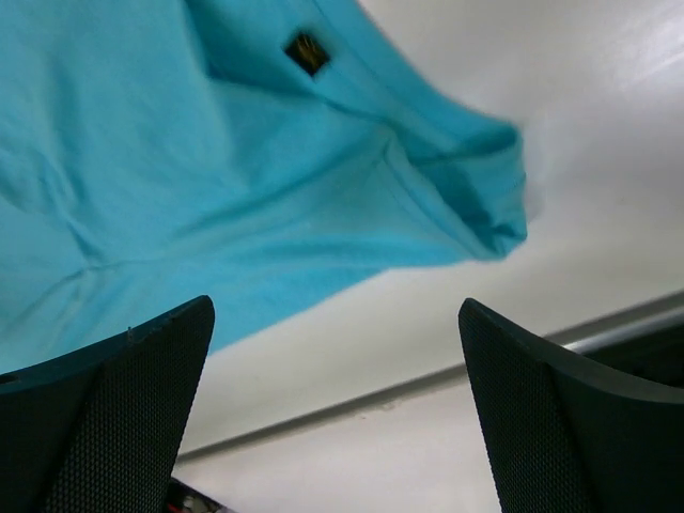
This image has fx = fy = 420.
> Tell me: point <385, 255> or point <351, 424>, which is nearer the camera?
point <385, 255>
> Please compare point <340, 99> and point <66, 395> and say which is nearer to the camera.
point <66, 395>
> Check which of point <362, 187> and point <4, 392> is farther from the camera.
point <362, 187>
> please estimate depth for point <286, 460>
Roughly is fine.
0.38 metres
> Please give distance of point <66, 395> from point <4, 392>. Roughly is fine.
0.01 metres
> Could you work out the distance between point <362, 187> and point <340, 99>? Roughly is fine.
0.04 metres
